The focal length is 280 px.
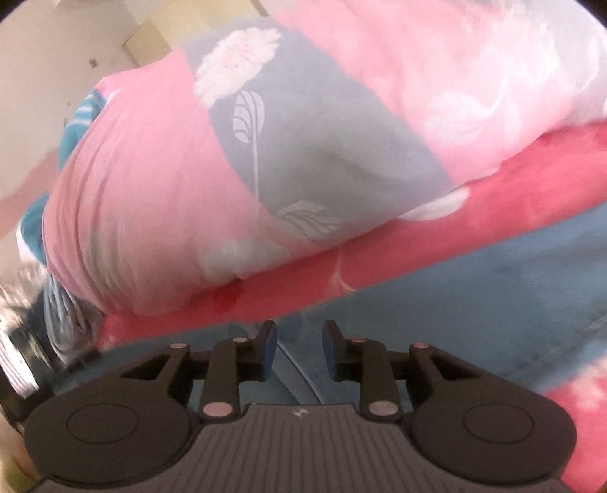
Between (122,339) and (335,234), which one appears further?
(122,339)

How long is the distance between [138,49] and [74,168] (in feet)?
7.677

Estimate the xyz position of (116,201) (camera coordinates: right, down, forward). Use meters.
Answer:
(-0.217, -0.065, 0.277)

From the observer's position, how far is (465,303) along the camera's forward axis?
0.568 ft

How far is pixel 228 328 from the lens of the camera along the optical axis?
263mm

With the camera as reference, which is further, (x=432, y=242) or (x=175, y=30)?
(x=175, y=30)

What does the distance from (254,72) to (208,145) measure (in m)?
0.087

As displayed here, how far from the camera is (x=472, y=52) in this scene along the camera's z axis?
167mm

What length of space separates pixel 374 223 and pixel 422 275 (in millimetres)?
95

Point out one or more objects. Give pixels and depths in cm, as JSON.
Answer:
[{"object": "red blanket", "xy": [493, 197], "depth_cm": 24.3}, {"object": "jeans", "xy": [474, 273], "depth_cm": 18.3}]

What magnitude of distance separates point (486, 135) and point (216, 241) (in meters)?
0.289

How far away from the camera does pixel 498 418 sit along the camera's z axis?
0.140 ft

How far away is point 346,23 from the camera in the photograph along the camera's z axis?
0.752 ft

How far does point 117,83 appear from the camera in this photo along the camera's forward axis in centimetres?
30.5

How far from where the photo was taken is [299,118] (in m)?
0.219

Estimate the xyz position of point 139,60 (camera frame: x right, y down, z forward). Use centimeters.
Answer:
(-137.5, -167.7, 167.6)

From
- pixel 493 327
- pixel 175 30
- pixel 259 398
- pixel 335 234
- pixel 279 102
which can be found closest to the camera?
pixel 493 327

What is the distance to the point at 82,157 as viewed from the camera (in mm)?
283
